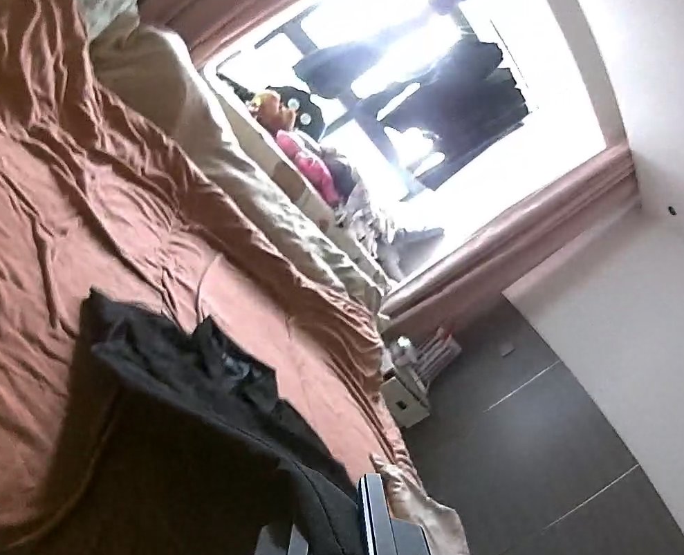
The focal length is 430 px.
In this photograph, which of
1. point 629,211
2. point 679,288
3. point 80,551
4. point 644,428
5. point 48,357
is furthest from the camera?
point 629,211

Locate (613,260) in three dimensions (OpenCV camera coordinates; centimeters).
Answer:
(160.7, -18.4, 219.6)

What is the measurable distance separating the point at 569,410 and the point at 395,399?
2.851 feet

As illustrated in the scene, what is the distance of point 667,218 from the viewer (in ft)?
6.521

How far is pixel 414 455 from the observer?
2.032 meters

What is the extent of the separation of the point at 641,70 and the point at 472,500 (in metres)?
2.211

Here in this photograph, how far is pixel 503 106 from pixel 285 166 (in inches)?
52.17

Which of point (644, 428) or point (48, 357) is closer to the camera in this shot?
point (48, 357)

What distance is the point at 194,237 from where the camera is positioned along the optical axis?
0.966 meters

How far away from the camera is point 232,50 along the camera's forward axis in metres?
1.583

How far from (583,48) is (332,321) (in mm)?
1999

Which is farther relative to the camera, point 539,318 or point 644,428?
point 539,318

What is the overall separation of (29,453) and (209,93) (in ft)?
4.151

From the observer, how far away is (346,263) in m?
1.617

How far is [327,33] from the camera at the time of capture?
6.476 ft

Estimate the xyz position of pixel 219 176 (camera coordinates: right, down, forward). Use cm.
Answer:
(-36.9, -32.3, 126.0)

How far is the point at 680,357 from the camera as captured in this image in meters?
1.564

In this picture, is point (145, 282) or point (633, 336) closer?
point (145, 282)

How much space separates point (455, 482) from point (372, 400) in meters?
0.906

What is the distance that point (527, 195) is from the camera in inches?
83.14

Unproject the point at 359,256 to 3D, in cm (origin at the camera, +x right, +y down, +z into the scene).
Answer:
(8.8, -11.1, 219.6)

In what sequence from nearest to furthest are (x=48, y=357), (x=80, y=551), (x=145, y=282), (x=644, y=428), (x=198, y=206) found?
(x=80, y=551) < (x=48, y=357) < (x=145, y=282) < (x=198, y=206) < (x=644, y=428)

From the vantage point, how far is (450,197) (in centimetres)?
253.9
